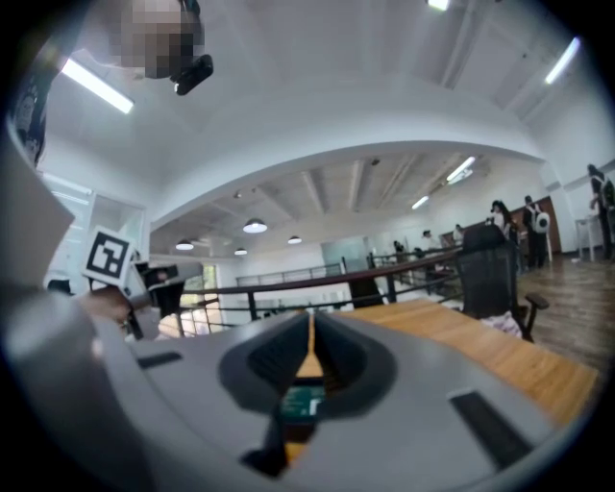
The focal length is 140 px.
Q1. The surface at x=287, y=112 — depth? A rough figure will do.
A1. 148 centimetres

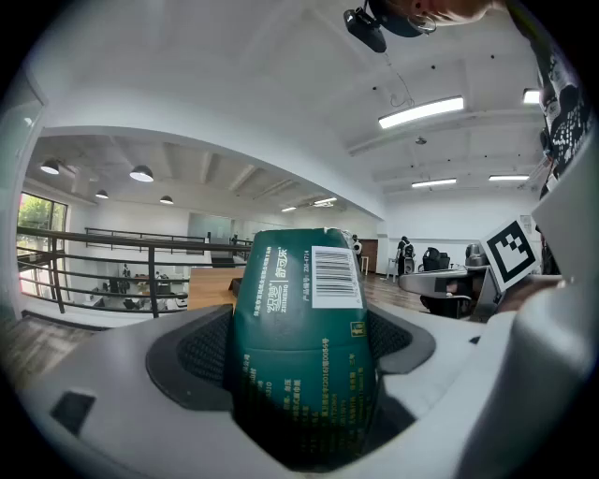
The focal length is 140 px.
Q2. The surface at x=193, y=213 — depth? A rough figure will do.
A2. 543 centimetres

